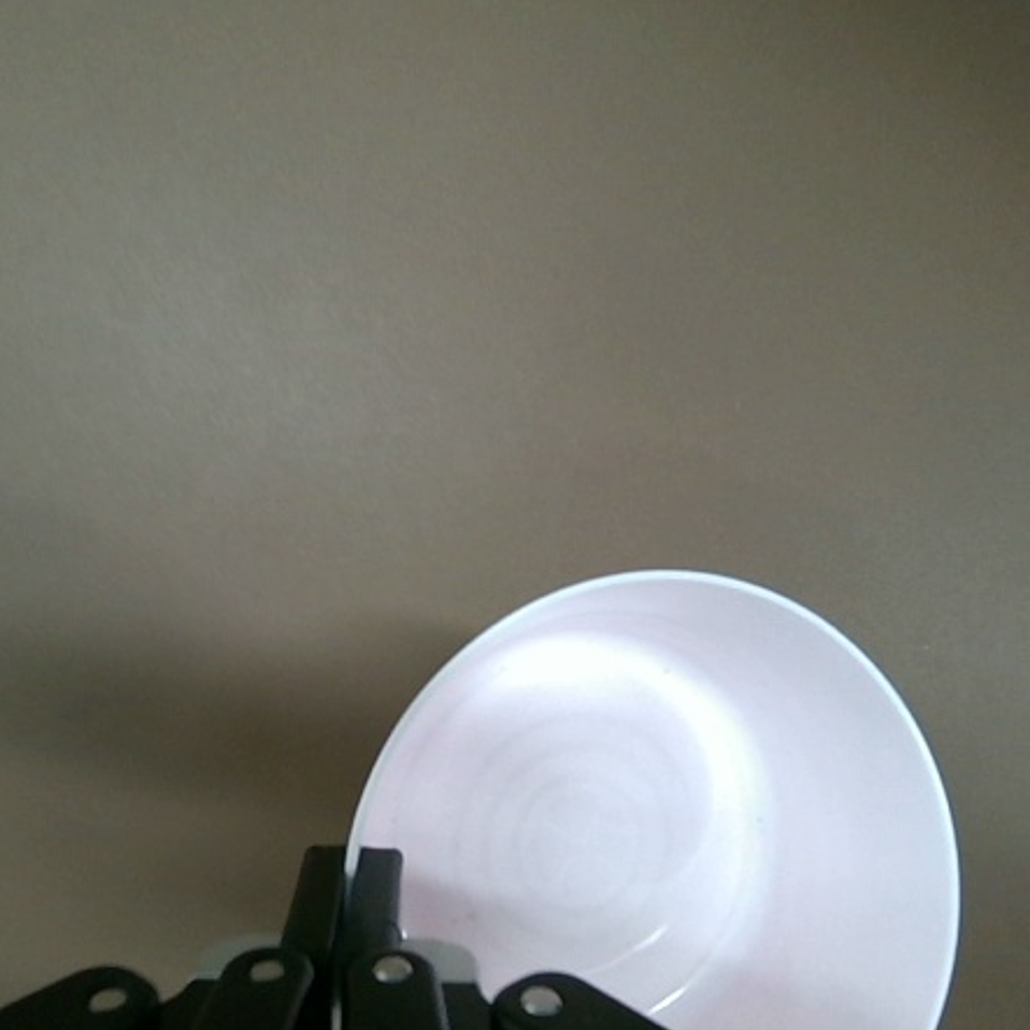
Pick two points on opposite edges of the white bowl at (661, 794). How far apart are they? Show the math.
Actual size: about 10.8 cm
Opposite edges: (406, 714), (956, 909)
Size in the image = sqrt((956 - 406)^2 + (909 - 714)^2) = 584 px
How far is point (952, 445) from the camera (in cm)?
35.5
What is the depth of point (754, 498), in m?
0.34
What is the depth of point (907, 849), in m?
0.17
